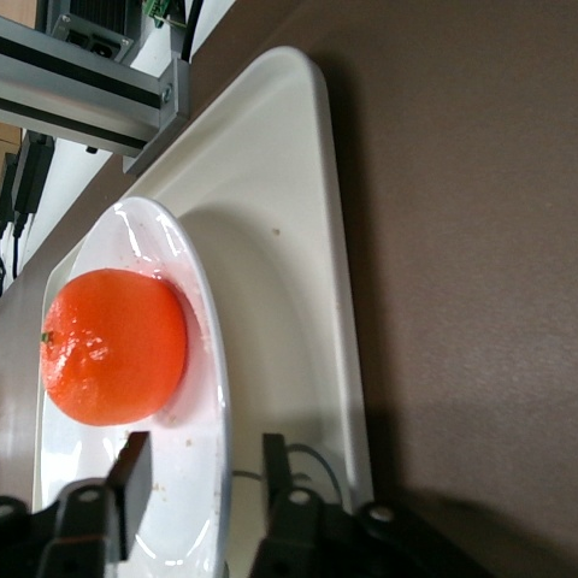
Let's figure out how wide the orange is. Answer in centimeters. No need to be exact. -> 7 centimeters
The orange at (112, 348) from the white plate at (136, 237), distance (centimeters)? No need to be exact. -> 7 centimeters
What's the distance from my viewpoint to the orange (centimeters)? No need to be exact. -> 20 centimeters
